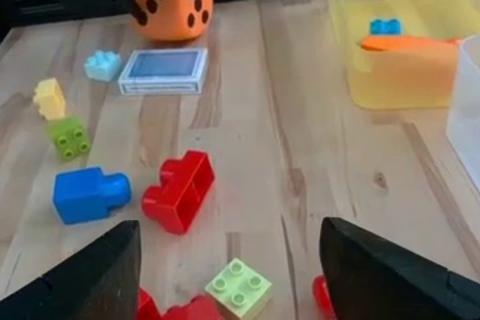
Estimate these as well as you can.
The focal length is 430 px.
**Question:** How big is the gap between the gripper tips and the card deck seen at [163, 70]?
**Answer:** approx 40.5 centimeters

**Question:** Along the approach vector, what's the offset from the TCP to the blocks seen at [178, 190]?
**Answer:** About 20.9 centimeters, forward only.

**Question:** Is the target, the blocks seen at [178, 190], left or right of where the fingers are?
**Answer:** Going by the photo, left.

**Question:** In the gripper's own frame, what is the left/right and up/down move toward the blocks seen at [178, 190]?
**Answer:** Shift 2.7 centimeters to the left and 7.5 centimeters down.

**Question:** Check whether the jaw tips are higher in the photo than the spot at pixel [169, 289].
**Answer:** Yes.

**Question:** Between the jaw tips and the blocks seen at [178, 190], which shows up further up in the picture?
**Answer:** The blocks seen at [178, 190] is further up in the picture.

